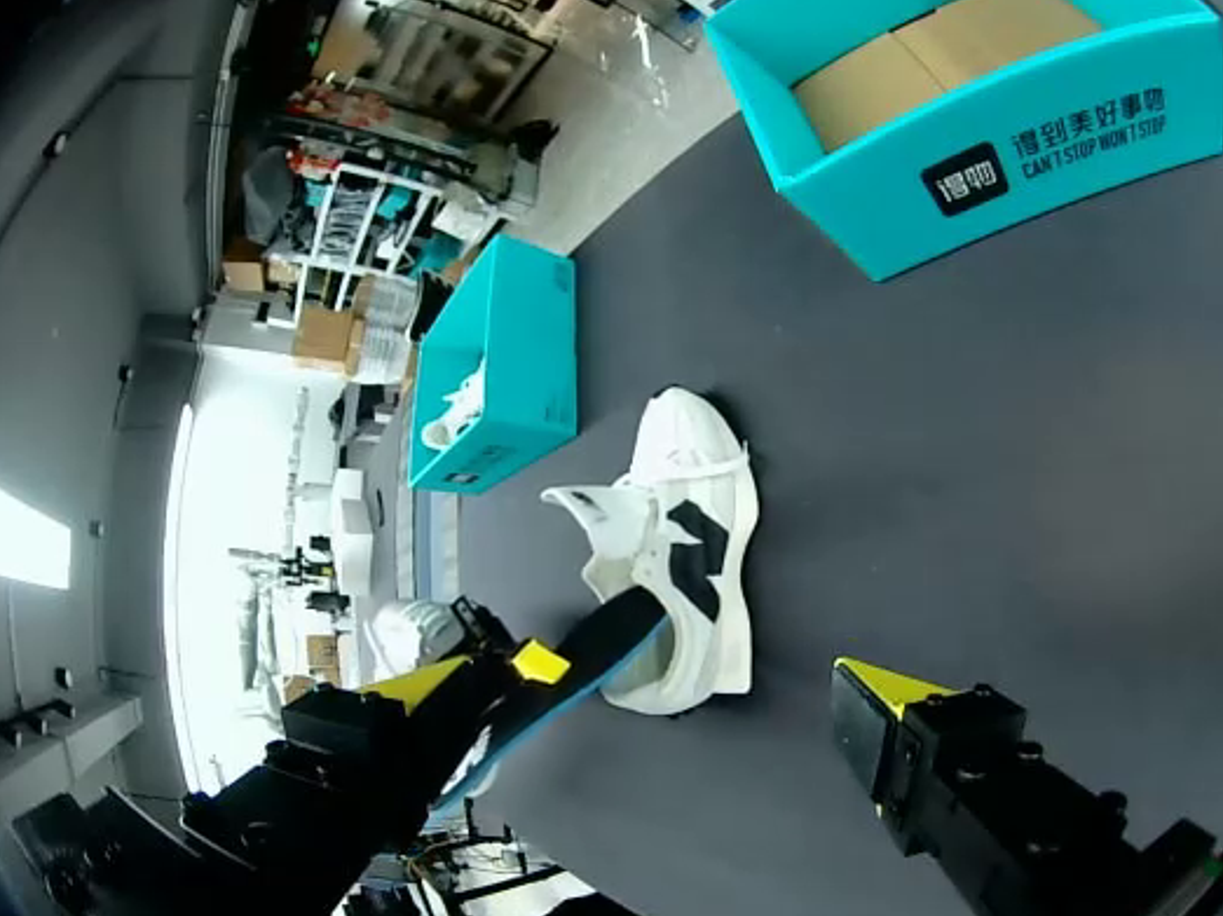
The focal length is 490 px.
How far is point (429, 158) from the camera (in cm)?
238.9
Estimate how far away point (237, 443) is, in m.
3.238
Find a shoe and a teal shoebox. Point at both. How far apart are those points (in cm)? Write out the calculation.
Shoe: pixel (666, 530), depth ≈ 38.8 cm
Teal shoebox: pixel (507, 322), depth ≈ 60.3 cm
Offset in the image plane ≈ 32.5 cm
Depth offset = 60.3 - 38.8 = 21.5 cm
Total distance = √(offset in the image plane² + depth offset²) = √(32.5² + 21.5²) = 39.0 cm
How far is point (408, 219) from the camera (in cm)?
294.2
